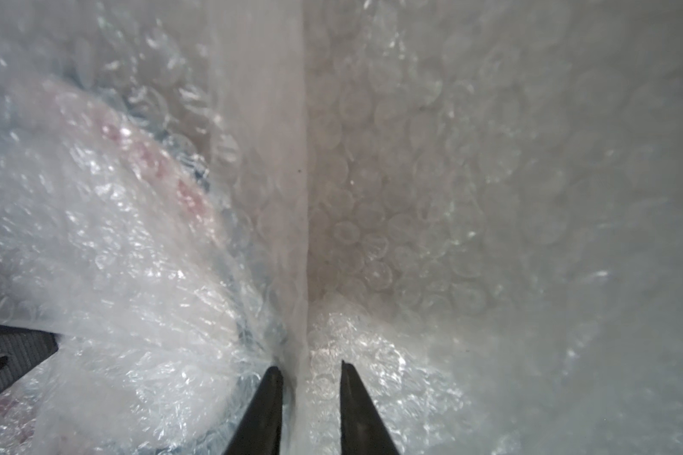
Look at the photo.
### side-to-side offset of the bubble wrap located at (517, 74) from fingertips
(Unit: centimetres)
From here, 5.6 centimetres to the right.

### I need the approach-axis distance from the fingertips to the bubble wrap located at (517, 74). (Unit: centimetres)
Around 2.3 centimetres forward.

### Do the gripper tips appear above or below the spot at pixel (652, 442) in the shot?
The gripper tips appear above the spot at pixel (652, 442) in the shot.

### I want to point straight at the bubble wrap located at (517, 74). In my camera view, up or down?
Up, in its own frame.

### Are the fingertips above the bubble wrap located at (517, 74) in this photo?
No.

